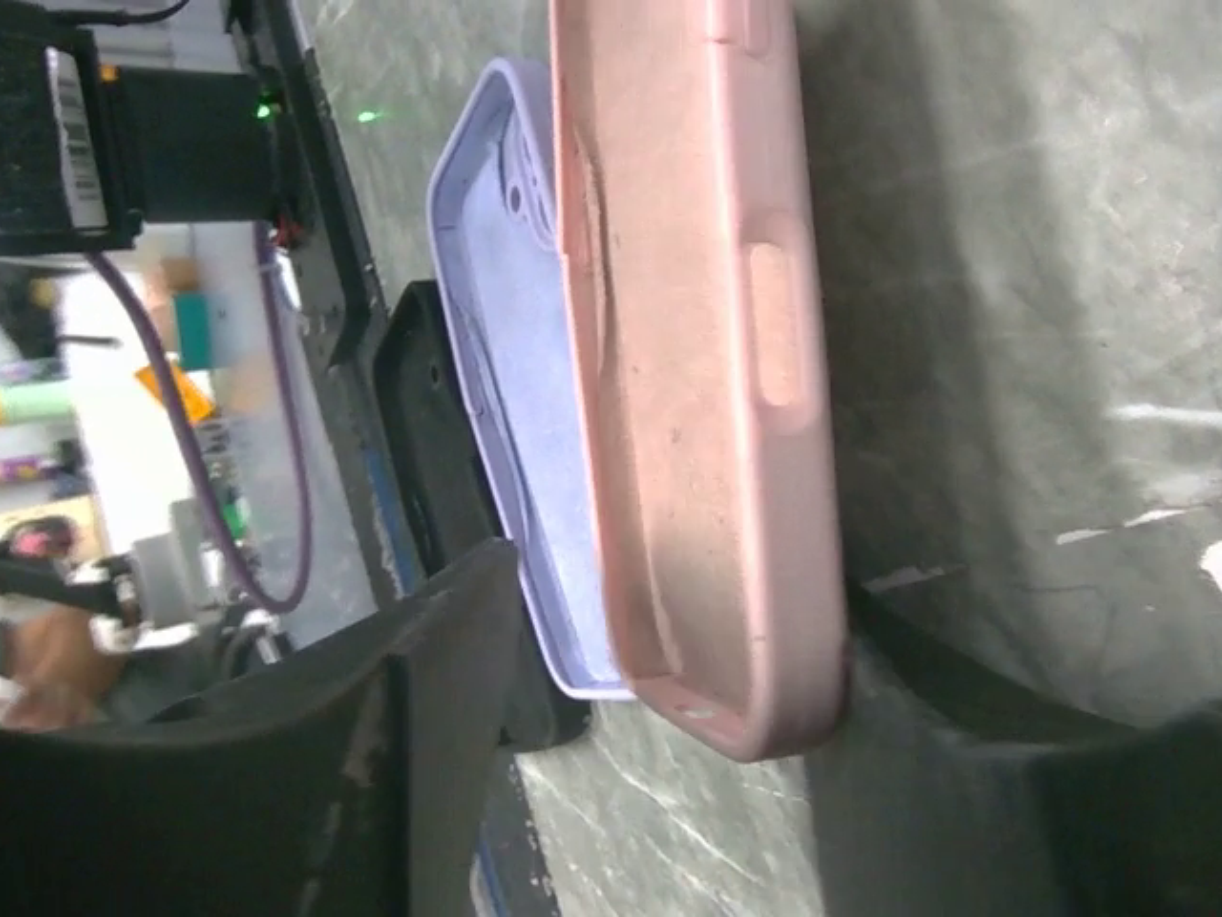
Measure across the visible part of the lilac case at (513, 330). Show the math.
Actual span ≈ 15.6 cm
Opposite edges: (480, 79), (560, 687)
Apparent span = √((560 − 480)² + (687 − 79)²) = 613 px
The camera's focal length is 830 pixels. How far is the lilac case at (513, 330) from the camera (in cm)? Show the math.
Distance from the camera = focal length × actual span / apparent span = 830 × 15.6 / 613 = 21.1 cm
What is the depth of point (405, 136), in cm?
27.7
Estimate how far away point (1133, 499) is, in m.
0.101
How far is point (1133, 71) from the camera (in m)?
0.092
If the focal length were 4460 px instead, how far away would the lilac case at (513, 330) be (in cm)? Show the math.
Distance from the camera = focal length × actual span / apparent span = 4460 × 15.6 / 613 = 113.5 cm
